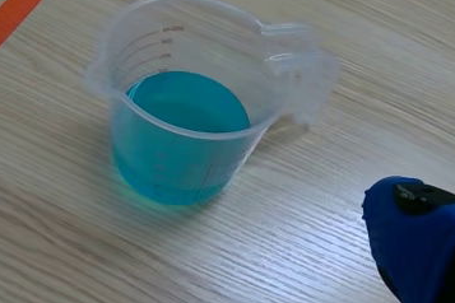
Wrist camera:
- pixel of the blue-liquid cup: column 189, row 102
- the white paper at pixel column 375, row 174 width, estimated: Not in view.
